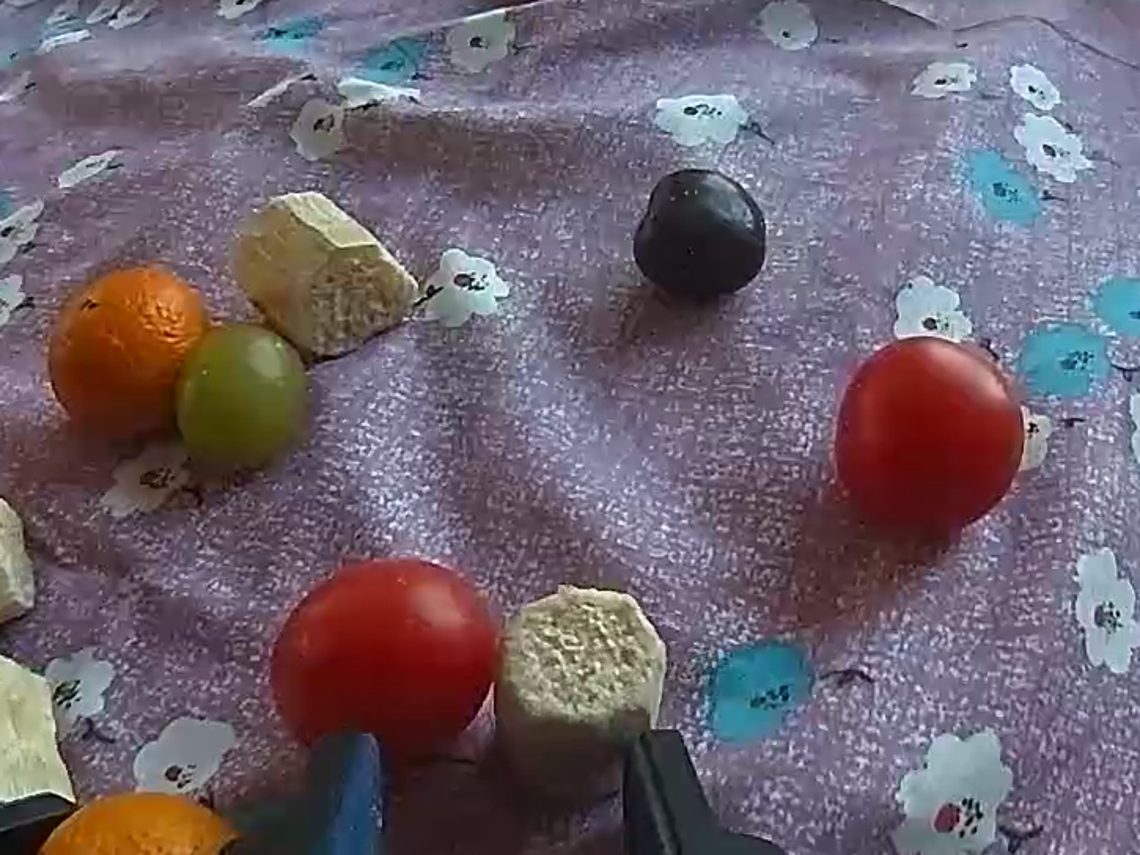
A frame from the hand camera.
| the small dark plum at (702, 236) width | 0.026 m. |
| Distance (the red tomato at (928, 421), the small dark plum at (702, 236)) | 0.065 m. |
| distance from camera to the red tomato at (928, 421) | 0.140 m. |
